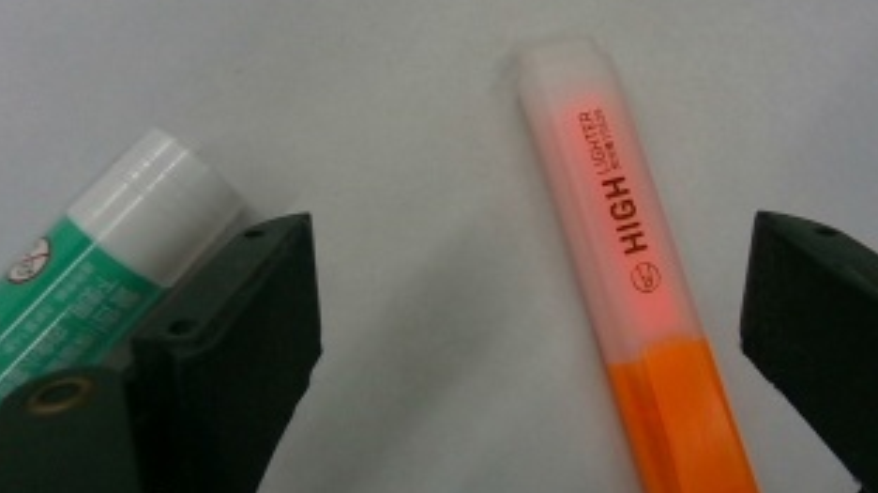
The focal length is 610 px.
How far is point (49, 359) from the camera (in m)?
0.12
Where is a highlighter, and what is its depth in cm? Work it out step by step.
Pixel: (634, 291)
Opposite edges: (584, 299), (680, 267)
Span in the image = √((680 − 584)² + (299 − 267)²) = 101 px
True span ≈ 2.4 cm
Distance = focal length × true span ÷ span in the image = 610 × 2.4 ÷ 101 = 14.5 cm
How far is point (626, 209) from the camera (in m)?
0.15
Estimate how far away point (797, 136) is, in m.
0.17
